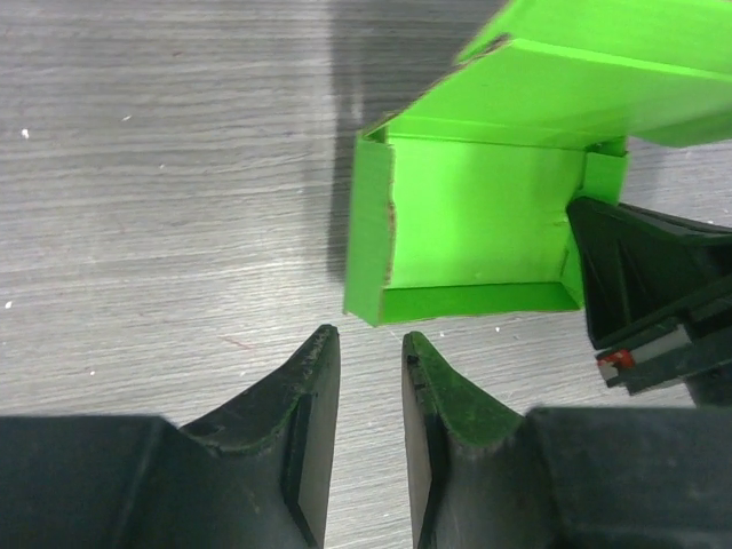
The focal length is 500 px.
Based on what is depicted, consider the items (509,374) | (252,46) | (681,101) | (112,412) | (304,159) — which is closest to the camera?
(681,101)

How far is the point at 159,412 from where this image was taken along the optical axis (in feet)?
0.810

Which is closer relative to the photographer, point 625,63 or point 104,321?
point 625,63

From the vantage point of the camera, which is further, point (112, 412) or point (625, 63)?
point (112, 412)

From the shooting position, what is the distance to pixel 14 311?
0.212m

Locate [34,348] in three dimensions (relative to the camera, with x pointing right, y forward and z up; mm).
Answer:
(-147, 220, -33)

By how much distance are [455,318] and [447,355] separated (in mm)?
23

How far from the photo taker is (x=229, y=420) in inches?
2.99

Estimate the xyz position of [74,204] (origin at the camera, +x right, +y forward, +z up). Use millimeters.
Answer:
(-119, 203, 29)

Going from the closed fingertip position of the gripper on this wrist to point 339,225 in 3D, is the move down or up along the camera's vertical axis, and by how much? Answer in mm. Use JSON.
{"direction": "up", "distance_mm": 42}

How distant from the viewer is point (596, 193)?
0.255 meters

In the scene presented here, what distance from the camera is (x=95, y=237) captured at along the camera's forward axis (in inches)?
8.25

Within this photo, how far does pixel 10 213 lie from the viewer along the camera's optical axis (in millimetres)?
198

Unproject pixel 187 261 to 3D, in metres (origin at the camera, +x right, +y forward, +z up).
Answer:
(-0.080, 0.223, 0.006)

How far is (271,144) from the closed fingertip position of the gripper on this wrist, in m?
0.107

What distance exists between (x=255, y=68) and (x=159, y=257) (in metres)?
0.091

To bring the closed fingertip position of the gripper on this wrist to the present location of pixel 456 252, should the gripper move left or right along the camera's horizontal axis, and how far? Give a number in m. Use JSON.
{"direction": "right", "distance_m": 0.046}

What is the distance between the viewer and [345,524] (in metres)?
0.308

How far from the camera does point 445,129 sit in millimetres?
212

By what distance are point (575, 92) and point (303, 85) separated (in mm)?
109

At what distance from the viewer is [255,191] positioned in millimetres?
220

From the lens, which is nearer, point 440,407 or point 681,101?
point 440,407

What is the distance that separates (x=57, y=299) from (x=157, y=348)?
4.7cm

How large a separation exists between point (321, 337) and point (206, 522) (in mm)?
85

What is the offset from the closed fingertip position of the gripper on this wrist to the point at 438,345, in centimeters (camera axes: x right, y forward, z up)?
(4.0, 12.7, -2.1)

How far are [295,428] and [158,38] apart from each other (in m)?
0.176

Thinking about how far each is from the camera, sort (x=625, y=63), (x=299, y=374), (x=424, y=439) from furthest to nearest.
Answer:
(x=625, y=63) > (x=299, y=374) > (x=424, y=439)
